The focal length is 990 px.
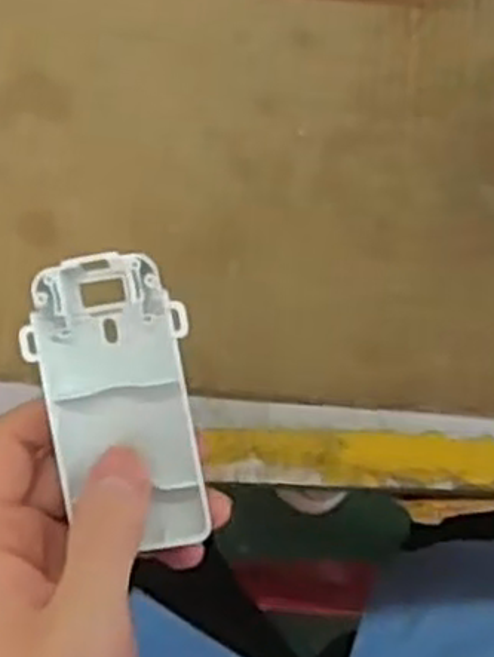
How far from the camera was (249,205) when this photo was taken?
0.404 m

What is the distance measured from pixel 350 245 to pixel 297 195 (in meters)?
0.030

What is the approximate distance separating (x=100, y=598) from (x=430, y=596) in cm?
31.2

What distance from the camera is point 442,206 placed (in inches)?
16.43

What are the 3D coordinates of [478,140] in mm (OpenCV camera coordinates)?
(97, -80, 419)

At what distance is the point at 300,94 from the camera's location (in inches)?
15.97

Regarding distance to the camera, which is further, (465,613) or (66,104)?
(465,613)

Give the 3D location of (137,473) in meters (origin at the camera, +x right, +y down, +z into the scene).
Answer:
(-0.035, 0.045, 0.324)

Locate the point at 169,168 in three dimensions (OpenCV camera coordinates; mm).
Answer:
(-31, -66, 398)

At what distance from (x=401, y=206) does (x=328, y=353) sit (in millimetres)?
68

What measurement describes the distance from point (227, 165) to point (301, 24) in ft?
0.223

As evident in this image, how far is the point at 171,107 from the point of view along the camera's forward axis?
0.397m

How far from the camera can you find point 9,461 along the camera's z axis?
0.329 meters

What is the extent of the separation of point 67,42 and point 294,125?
0.100 m

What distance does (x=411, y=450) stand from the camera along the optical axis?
41.7 cm

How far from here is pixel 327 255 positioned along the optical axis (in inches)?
16.19

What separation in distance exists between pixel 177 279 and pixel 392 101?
0.118 meters

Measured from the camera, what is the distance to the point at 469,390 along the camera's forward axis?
42.0 cm

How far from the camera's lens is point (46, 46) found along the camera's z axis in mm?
391
